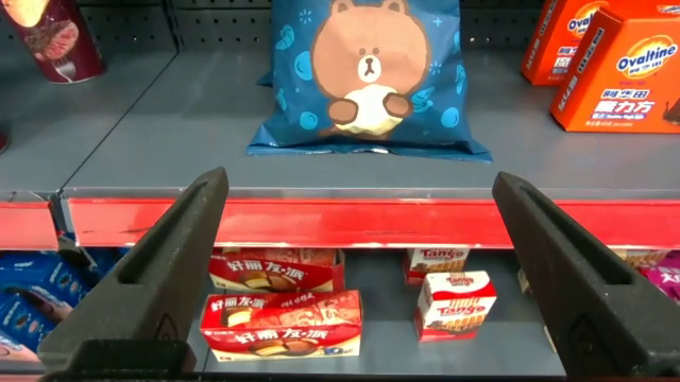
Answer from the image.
Find the distance between the spot at pixel [69, 149] and the camera. Give it in centimetres.
32.5
Which is farther out, the spot at pixel [119, 57] or the spot at pixel [253, 288]?
spot at pixel [253, 288]
Quick one: depth of the spot at pixel [362, 282] (centimetres)?
67.3
If I'm looking through this camera, how far away is the spot at pixel [105, 81] (centimetres)?
42.6
Given the spot at pixel [245, 257] and the spot at pixel [578, 144], return the one farther from the camera.
spot at pixel [245, 257]
distance the spot at pixel [245, 257] and the spot at pixel [362, 282]
Give it in centimetres.
22.8
I'd like to know the distance between the spot at pixel [119, 57] and the spot at pixel [69, 149]. Give it in centimetres.
21.3
how far between the spot at pixel [578, 144] and the spot at pixel [253, 288]
Give it in centimetres.
55.2
